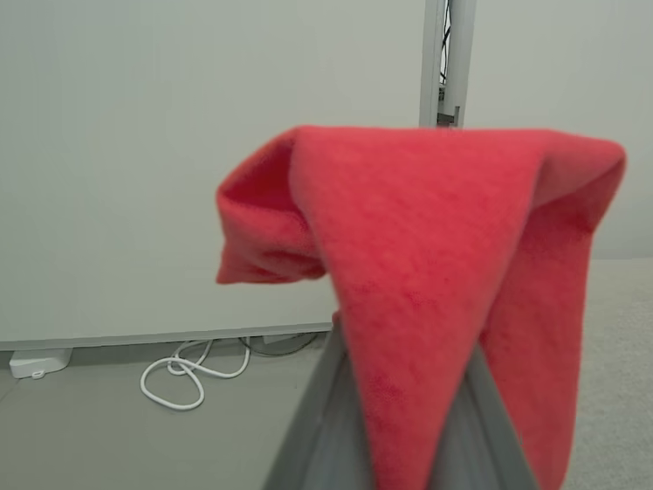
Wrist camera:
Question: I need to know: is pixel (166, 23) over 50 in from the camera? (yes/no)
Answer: no

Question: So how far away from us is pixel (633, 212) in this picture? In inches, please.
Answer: Roughly 29.4 in.

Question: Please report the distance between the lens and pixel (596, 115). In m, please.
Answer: The camera is 0.667 m from pixel (596, 115).

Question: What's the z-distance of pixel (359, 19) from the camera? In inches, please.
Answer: That's 24.7 in.

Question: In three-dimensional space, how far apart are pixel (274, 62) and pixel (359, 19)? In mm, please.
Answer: Somewhere around 144 mm.

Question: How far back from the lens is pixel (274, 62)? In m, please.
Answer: 0.660 m.

